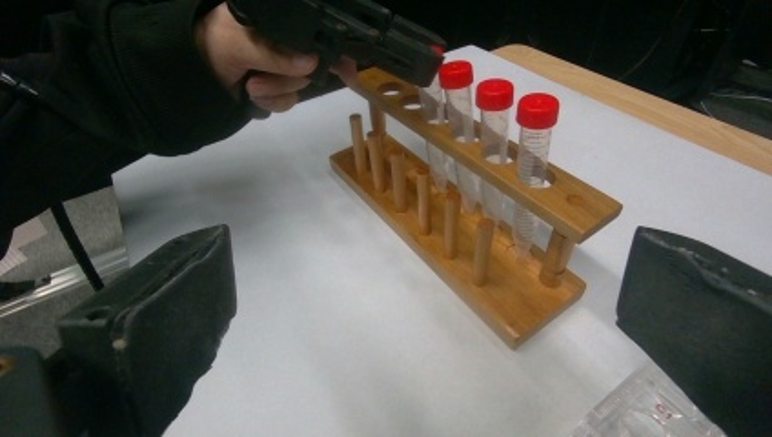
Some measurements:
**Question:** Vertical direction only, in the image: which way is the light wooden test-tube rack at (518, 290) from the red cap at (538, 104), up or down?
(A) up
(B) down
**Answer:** (B)

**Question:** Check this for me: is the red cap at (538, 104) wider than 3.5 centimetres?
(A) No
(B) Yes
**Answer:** (A)

